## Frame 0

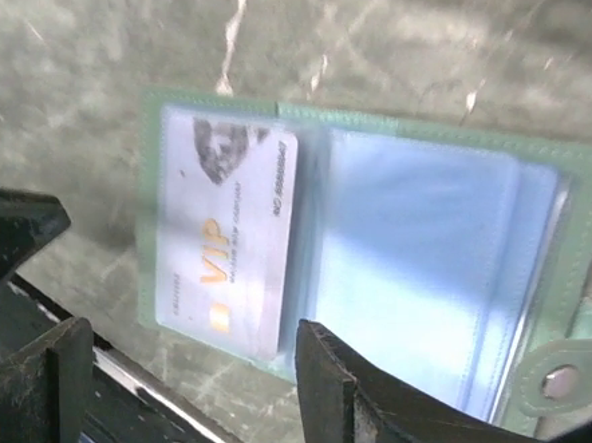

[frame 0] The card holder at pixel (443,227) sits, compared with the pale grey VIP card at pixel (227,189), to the right in the photo.
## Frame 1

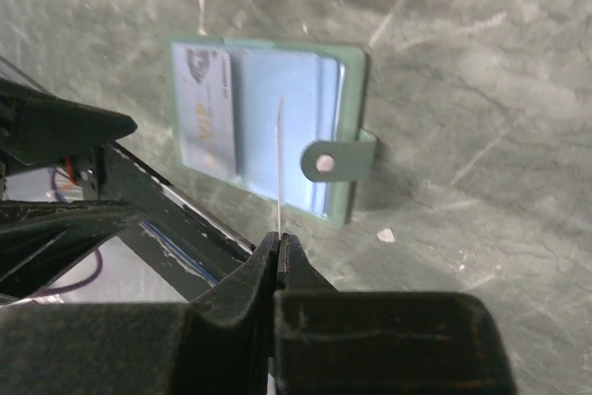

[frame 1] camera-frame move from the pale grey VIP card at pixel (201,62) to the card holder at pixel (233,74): 2.3 cm to the right, 1.3 cm down and 1.3 cm back
